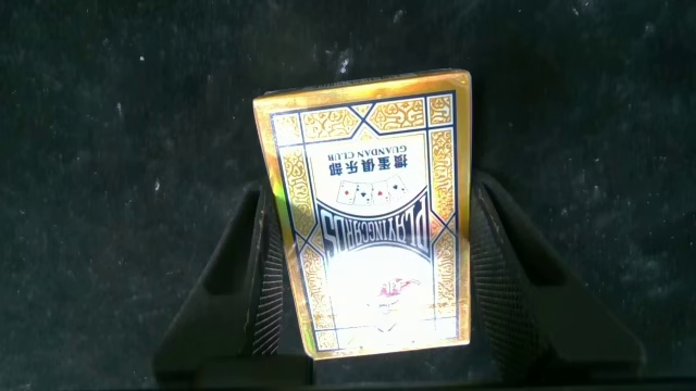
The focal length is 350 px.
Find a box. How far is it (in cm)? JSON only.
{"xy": [365, 139], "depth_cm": 10.6}
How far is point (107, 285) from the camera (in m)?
0.14
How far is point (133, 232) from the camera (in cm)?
13.4
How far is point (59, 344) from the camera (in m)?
0.15
